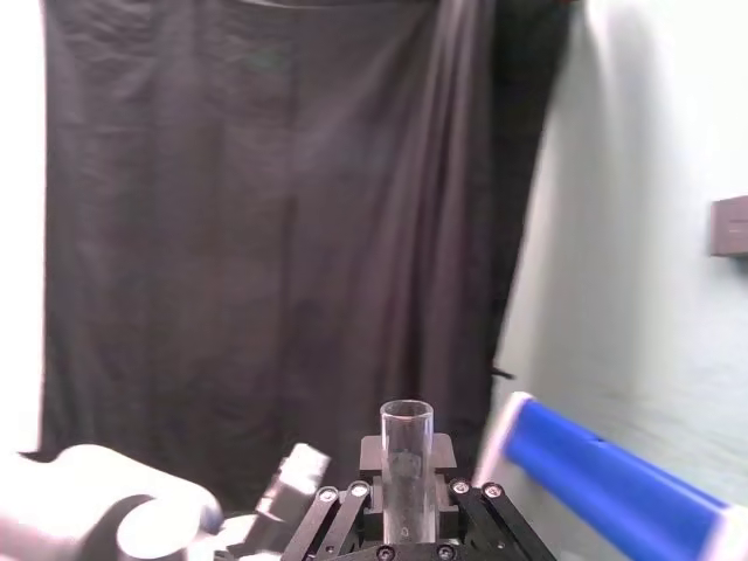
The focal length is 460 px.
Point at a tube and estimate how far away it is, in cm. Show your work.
Position in the image: (409, 491)
Endpoints: (383, 472), (432, 471)
Apparent size = √((432 - 383)² + (472 - 471)²) = 49 px
Actual size ≈ 1.6 cm
Depth = focal length · actual size / apparent size = 460 · 1.6 / 49 = 15.0 cm
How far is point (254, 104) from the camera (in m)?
1.22
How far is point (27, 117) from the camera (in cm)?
119.9
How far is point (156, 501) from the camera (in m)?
0.41
